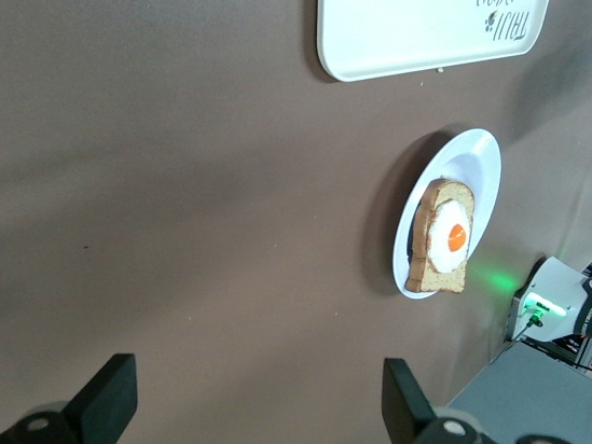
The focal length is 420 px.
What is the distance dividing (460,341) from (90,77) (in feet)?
2.574

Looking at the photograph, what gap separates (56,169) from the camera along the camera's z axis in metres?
0.238

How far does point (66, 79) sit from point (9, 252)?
106mm

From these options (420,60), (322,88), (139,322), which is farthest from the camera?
(420,60)

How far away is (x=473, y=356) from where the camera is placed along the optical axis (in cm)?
90.0

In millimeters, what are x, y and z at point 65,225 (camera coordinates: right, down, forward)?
(-143, 2, 253)

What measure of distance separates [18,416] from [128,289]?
0.110m

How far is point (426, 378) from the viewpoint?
2.488ft

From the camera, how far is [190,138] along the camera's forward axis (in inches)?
11.29

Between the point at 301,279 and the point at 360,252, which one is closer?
the point at 301,279

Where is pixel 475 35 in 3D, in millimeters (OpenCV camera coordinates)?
(195, -205, 458)

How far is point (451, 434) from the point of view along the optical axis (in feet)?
0.338

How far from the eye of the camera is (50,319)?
26.8cm

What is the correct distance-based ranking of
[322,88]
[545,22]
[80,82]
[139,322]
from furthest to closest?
[545,22]
[322,88]
[139,322]
[80,82]

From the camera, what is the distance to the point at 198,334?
1.176 ft

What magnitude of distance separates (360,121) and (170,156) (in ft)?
0.624

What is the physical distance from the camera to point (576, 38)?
2.098 feet

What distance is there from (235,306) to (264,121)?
16.5 cm

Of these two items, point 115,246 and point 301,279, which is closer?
point 115,246

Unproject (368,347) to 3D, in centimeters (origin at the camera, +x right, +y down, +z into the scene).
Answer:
(9.8, 17.1, 56.9)

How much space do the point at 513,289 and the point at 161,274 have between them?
83.7cm

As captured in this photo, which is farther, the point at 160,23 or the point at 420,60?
the point at 420,60

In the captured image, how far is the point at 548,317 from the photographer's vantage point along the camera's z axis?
921 millimetres
